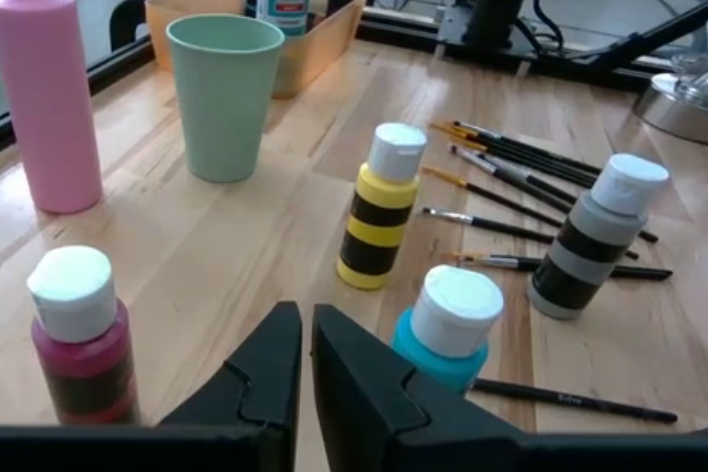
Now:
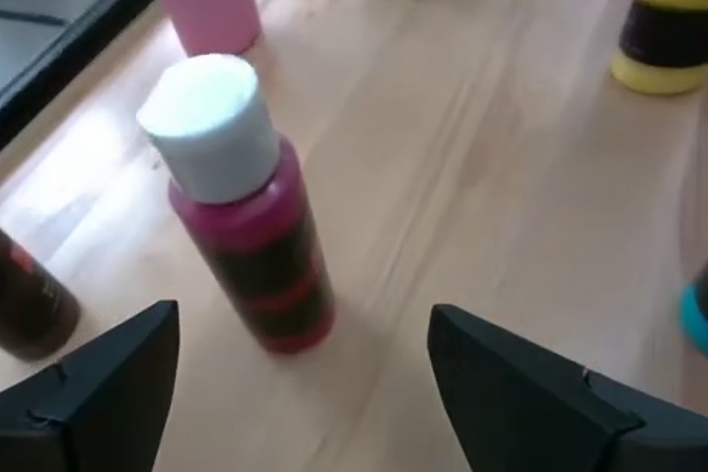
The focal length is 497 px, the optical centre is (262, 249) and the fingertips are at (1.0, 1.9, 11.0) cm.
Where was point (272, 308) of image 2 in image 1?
[94, 421]
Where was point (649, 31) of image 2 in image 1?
[353, 251]
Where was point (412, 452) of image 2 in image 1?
out of view
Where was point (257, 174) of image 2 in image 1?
[100, 327]
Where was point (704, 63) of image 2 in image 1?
[382, 274]
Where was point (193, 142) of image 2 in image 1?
[64, 304]
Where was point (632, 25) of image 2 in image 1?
[345, 245]
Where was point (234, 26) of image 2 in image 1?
[81, 188]
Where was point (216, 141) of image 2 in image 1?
[80, 305]
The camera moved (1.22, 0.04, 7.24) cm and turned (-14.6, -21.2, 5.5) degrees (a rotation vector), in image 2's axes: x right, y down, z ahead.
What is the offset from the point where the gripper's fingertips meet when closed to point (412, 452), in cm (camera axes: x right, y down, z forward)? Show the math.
Same point in image 1: out of view, so can't triangulate
Depth ≈ 15.1 cm
Right of the camera = (x − centre x) × depth ÷ focal length = (412 − 262) × 15.1 ÷ 497 = 4.6 cm
Down from the camera = (y − centre y) × depth ÷ focal length = (452 − 249) × 15.1 ÷ 497 = 6.2 cm
Offset = (right, down, depth) − fingertips = (4.6, 6.2, 15.1) − (1.0, 1.9, 11.0) = (3.6, 4.3, 4.1) cm
Between the fingers? no
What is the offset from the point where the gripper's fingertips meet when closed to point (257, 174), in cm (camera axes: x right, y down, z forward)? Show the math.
Same point in image 1: (100, 327)
Lens distortion: small
Corrected for the turn = (100, 327) rotated by (14.6, 21.2, -5.5) degrees = (292, 203)
Parallax in x = 292 − 257 = 35 px
Pixels from centre = 292 − 262 = 30 px
Depth = (focal length × move right − pixels from centre × move ahead) ÷ parallax = (497 × 1.22 − 30 × 7.24) ÷ 35 = (606.34 − 217.2) ÷ 35 = 389.14 ÷ 35 = 11.1 cm
Right of the camera = (x − centre x) × depth ÷ focal length = (257 − 262) × 11.1 ÷ 497 = -0.1 cm
Down from the camera = (y − centre y) × depth ÷ focal length = (174 − 249) × 11.1 ÷ 497 = -1.7 cm
Offset = (right, down, depth) − fingertips = (-0.1, -1.7, 11.1) − (1.0, 1.9, 11.0) = (-1.1, -3.6, 0.1) cm
Between the fingers? no
